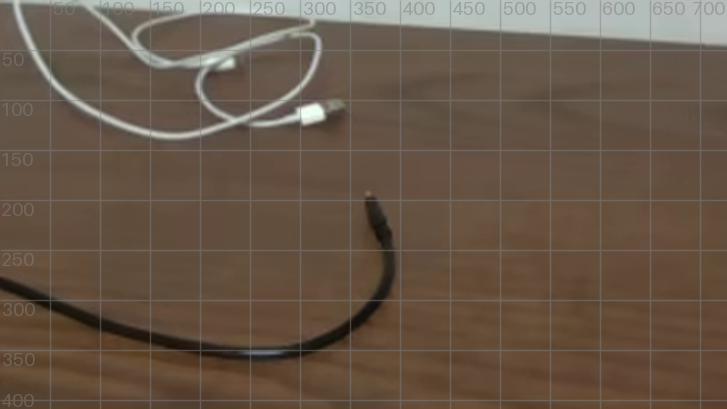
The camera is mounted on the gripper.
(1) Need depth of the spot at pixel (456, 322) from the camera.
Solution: 36.1 centimeters
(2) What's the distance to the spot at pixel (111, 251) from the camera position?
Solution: 39.9 centimeters
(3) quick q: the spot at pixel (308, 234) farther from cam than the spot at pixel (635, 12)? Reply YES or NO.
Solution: NO
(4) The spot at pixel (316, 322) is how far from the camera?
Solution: 36.2 centimeters
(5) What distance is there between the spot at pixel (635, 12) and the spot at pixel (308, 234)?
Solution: 30.8 centimeters
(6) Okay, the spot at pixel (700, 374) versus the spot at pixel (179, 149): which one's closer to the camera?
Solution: the spot at pixel (700, 374)
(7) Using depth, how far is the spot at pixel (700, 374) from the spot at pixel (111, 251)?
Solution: 25.1 centimeters
